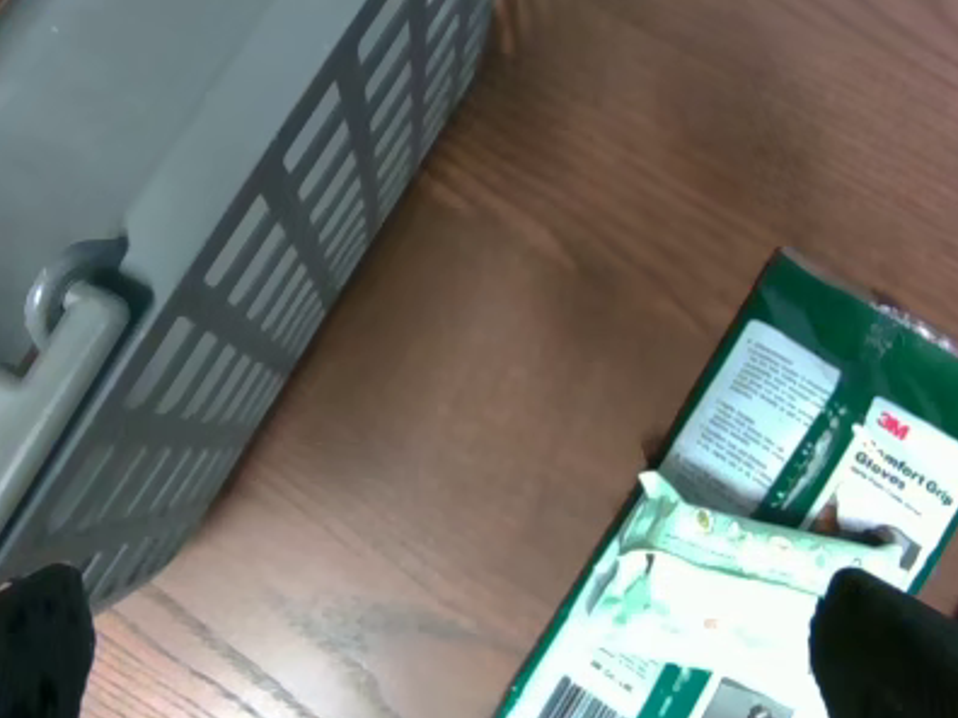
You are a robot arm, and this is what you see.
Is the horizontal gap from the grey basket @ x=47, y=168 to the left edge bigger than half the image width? no
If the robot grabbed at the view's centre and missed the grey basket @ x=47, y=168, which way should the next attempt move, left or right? left
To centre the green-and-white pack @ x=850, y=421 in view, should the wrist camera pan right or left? right
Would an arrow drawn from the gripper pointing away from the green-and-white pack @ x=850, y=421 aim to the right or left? left
